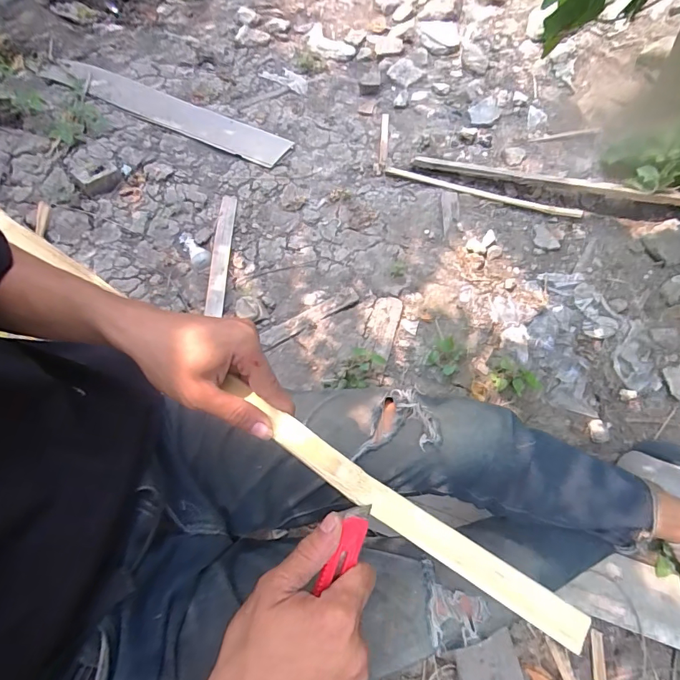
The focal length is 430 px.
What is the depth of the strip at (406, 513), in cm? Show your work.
Edge pixels: (224, 388), (588, 634)
Physical size ≈ 32.5 cm
Size in pixels = √((588 − 224)² + (634 − 388)²) = 439 px
Depth = focal length × physical size ÷ size in pixels = 430 × 32.5 ÷ 439 = 31.8 cm
